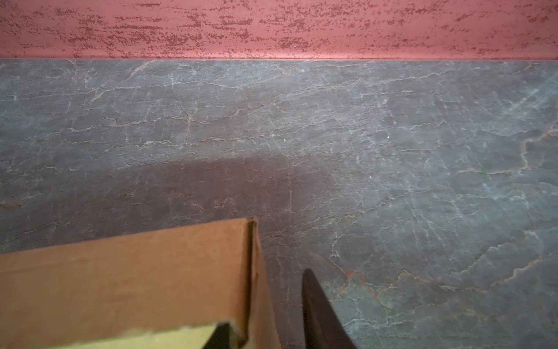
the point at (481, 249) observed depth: 18.9 centimetres
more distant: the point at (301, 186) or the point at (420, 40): The point at (420, 40)
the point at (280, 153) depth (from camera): 24.7 centimetres
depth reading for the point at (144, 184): 23.6 centimetres
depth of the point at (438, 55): 33.3 centimetres
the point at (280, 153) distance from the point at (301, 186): 4.8 centimetres
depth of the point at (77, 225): 21.8 centimetres
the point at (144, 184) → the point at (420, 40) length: 45.2 centimetres
